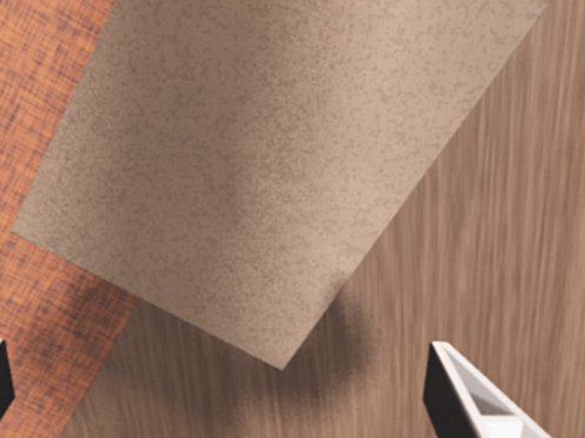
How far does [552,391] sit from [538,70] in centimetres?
19.5

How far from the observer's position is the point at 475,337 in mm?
344

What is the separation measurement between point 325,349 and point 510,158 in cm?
15.0

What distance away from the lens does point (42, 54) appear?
0.280m

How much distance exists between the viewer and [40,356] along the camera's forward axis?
34.4 centimetres

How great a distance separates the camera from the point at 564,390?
1.177 ft

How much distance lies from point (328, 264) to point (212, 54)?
0.101m

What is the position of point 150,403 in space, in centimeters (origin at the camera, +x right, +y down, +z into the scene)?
(-9.0, 11.7, 35.9)

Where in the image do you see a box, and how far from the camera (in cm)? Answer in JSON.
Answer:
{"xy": [266, 120], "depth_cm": 22.9}

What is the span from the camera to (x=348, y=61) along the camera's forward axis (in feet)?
0.726

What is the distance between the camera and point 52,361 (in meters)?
0.346

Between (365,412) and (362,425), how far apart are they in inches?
0.40

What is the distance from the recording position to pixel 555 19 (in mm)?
280

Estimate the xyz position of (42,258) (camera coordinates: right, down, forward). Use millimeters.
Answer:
(-142, 22, 320)

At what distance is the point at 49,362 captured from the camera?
346mm
